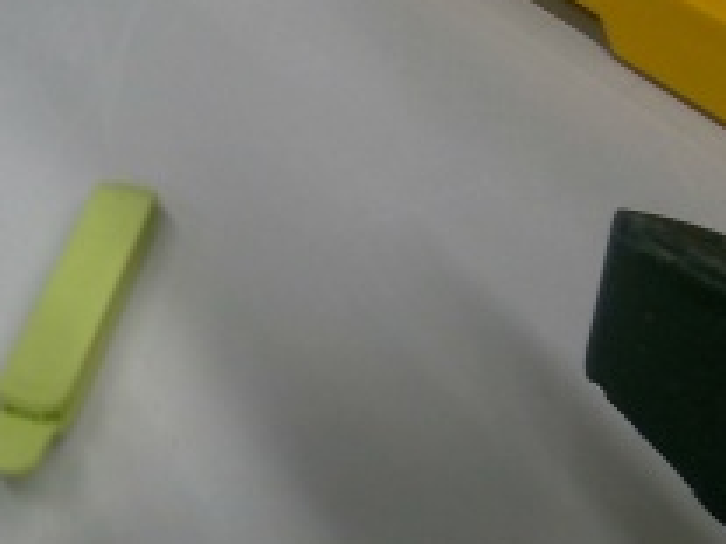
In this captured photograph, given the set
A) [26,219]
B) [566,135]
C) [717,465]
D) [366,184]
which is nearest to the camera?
[717,465]

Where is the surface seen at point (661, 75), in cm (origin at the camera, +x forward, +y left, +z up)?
(21.2, -7.5, 5.1)

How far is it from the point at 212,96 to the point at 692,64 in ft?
0.391

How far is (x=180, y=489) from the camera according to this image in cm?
13.0

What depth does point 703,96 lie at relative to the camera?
0.681ft

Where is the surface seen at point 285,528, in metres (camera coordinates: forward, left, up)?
(0.130, 0.013, -0.043)

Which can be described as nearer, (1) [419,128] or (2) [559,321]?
(2) [559,321]

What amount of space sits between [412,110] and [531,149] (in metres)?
0.030

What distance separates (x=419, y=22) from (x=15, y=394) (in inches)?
5.93

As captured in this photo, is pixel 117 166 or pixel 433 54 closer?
pixel 117 166

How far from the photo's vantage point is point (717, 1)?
0.649 feet

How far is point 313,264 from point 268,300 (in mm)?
13

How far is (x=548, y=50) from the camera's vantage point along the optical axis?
21.8 cm

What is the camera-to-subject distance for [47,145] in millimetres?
168

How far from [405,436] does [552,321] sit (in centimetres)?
4.2

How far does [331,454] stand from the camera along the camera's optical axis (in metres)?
0.139

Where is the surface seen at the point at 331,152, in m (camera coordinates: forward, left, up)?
(0.182, 0.008, 0.028)

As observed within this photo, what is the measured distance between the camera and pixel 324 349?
151 millimetres

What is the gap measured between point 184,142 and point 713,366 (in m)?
0.124

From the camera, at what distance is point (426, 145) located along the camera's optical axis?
0.620ft

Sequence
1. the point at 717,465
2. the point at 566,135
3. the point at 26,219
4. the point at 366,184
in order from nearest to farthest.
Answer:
the point at 717,465
the point at 26,219
the point at 366,184
the point at 566,135

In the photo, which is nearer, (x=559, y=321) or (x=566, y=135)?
(x=559, y=321)

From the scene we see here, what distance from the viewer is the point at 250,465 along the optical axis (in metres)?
0.135
